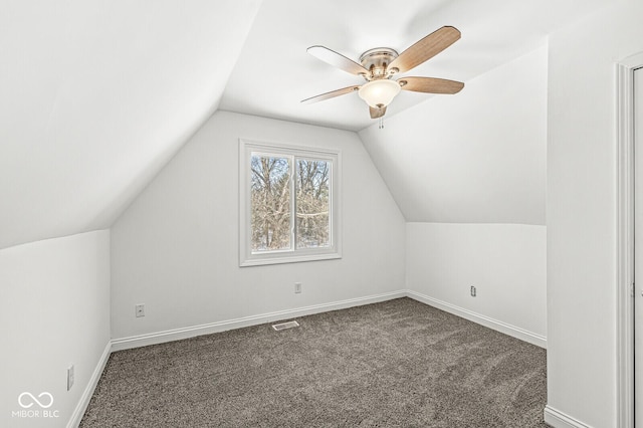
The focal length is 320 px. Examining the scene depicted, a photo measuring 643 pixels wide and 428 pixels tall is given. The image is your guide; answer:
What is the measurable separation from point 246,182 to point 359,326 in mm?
1961

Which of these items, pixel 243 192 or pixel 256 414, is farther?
pixel 243 192

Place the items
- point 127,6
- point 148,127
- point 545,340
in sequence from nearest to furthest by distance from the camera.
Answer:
point 127,6
point 148,127
point 545,340

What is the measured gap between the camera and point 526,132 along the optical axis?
8.21ft

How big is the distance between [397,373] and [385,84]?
207 cm

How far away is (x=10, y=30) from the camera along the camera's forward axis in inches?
19.0

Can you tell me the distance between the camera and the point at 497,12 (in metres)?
1.74

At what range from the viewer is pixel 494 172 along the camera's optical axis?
297 cm

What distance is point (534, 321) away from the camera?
3.03 metres

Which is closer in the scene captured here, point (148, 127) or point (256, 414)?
point (148, 127)

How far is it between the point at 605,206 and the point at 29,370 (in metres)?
2.72

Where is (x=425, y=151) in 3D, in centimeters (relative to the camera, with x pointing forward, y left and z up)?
(343, -110, 66)

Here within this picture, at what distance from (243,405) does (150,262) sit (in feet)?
5.46

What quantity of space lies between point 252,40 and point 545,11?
64.2 inches

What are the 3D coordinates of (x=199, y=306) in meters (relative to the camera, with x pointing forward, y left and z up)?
(3.26, 1.23, -0.93)

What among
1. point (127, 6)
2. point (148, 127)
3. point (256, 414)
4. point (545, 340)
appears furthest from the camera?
point (545, 340)

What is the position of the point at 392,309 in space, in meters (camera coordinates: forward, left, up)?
(4.00, -0.87, -1.18)

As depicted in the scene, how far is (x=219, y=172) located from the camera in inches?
132

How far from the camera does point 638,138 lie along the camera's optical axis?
1.54m

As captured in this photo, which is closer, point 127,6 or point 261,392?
point 127,6

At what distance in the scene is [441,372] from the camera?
2479mm

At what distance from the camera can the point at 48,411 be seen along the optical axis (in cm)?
147

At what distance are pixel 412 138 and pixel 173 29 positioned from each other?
2.81 m
